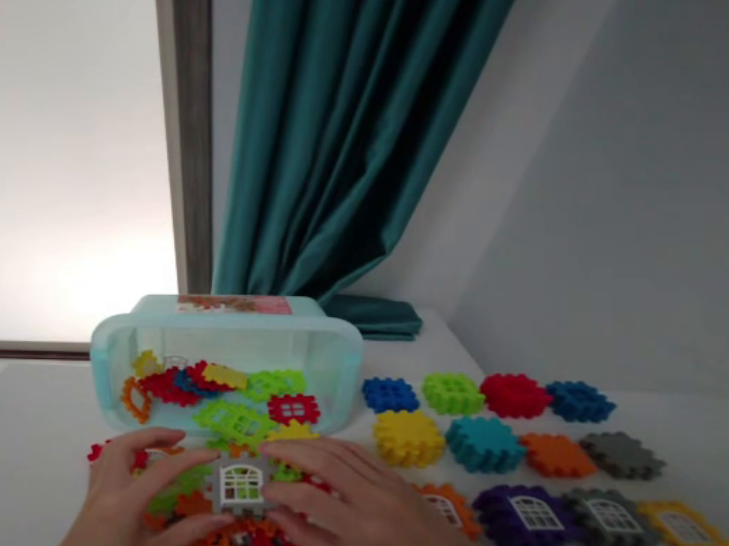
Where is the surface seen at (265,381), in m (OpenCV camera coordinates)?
(-0.117, 0.171, 0.497)

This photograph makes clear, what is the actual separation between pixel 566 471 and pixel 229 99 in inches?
35.77

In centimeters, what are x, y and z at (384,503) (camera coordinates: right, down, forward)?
(1.0, 18.3, 26.2)

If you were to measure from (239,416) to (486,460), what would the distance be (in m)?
0.237

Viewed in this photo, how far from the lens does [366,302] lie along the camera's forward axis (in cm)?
118.3

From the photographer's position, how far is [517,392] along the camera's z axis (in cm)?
54.7

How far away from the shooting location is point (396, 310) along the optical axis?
1.202 m

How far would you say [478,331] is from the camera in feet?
4.283

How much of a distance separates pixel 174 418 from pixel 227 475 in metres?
0.156

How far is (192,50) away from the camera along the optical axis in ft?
2.515

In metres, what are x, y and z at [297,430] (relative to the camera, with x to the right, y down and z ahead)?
(-0.067, 0.209, 0.422)

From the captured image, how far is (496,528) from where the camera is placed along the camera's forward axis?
1.257ft

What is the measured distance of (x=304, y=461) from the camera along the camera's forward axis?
10.52 inches

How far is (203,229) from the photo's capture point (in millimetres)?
989

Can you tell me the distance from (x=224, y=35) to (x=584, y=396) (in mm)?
914

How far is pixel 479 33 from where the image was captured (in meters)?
0.752

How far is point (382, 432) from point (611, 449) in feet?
0.751

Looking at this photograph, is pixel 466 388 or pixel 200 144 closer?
pixel 466 388

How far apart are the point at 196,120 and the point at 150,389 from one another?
0.709 meters
